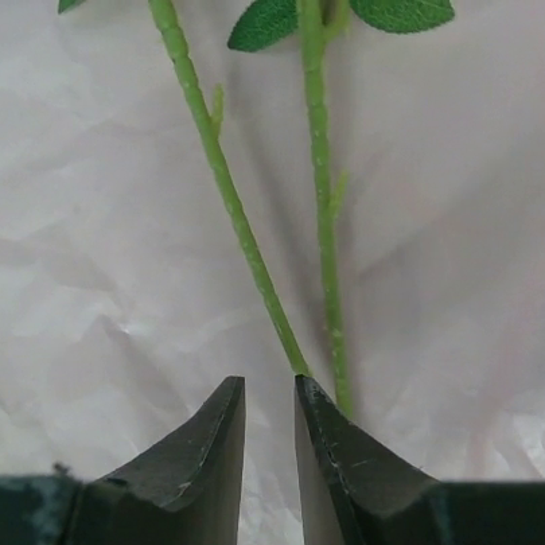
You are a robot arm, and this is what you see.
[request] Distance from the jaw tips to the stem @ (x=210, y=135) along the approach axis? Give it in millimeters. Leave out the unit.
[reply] 71
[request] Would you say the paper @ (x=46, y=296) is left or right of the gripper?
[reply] left
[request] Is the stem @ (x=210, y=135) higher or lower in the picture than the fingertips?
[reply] Higher
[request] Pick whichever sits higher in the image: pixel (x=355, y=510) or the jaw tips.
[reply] The jaw tips
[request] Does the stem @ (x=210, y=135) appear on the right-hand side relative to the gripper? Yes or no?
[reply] No
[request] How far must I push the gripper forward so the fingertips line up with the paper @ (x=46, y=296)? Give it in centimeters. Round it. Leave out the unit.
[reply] 4
